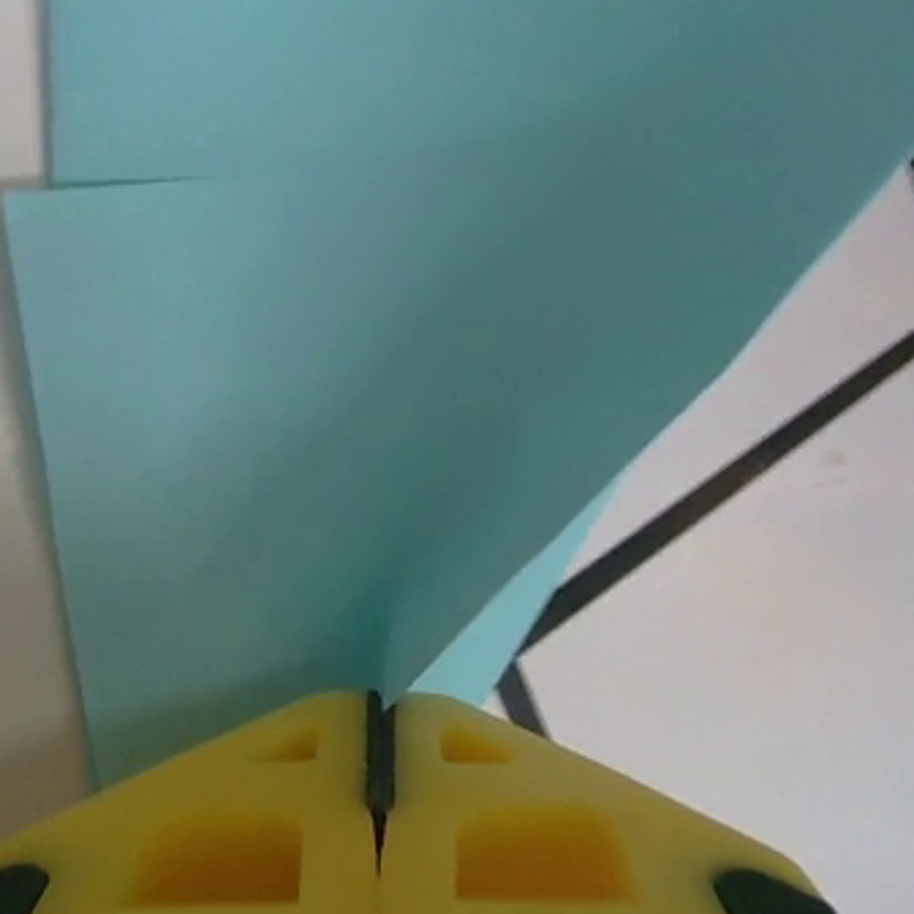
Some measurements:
Q1. How far should I advance the hand so its fingertips are level with the teal-blue paper @ (523, 23)?
A1. Approx. 63 millimeters.

Q2. Vertically, in the gripper's view, how far is the teal-blue paper @ (523, 23) from the jaws' center line?
A2. I'd say 51 millimeters up.

Q3. Is the tool tip left of the teal-blue paper @ (523, 23)?
A3. yes

